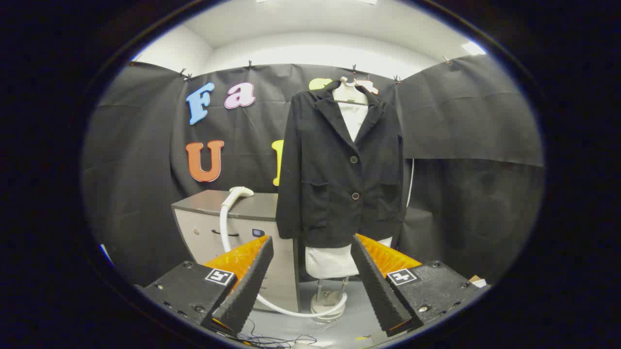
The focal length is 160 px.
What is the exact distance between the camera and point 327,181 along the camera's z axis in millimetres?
470

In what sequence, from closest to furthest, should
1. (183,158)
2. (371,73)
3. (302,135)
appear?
(302,135)
(183,158)
(371,73)

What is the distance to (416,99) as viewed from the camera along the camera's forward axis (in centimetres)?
78.6

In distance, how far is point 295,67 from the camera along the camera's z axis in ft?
2.708

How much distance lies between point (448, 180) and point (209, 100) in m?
1.631

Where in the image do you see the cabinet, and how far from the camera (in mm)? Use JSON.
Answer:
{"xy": [213, 228], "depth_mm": 458}

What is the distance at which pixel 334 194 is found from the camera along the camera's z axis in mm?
472

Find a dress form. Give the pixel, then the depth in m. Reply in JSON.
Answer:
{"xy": [329, 262], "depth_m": 0.500}

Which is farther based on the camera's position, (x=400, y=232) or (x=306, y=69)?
(x=400, y=232)

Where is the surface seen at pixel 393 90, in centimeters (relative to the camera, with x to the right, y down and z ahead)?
(67.9, -85.4, 102.6)

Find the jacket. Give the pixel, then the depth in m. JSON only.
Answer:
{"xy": [341, 165], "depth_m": 0.477}

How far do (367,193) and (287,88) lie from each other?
87.2cm

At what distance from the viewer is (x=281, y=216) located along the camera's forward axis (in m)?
0.470

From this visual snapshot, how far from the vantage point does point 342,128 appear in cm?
47.4

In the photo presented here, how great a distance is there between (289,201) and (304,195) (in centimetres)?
5.3

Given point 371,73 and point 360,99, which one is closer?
point 360,99

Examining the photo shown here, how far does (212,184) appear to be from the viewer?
2.779 ft

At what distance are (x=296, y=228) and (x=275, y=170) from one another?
1.719ft

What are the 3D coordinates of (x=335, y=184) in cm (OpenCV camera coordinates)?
(6.4, 2.7, 47.2)

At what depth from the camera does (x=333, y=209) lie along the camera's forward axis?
1.550 feet
